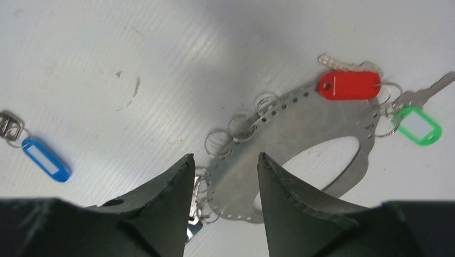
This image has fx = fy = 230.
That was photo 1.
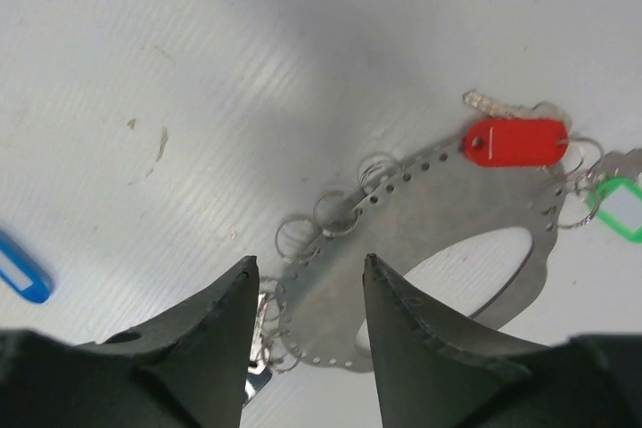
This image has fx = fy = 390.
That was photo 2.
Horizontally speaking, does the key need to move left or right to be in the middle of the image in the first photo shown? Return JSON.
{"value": "left"}
